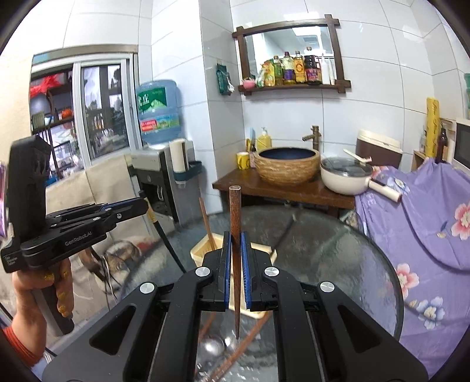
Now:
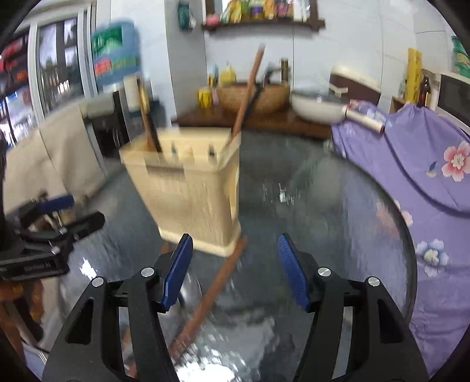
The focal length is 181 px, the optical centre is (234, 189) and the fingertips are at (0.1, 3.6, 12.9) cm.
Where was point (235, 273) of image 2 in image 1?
[263, 327]
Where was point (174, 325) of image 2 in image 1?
[216, 361]
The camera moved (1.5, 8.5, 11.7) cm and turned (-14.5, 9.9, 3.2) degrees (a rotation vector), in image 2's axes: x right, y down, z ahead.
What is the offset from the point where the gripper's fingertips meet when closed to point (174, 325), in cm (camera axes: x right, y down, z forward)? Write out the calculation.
Match in image 1: (216, 361)
Lens distortion: too large to triangulate
Estimated depth ≈ 17.4 cm
Right of the camera ≈ -7.7 cm
Down from the camera ≈ 17.3 cm
From the fingertips = (right, down, depth) - fingertips = (-7.7, 17.3, 17.4) - (0.1, 3.6, 12.9) = (-7.8, 13.7, 4.5) cm
Between the fingers? no
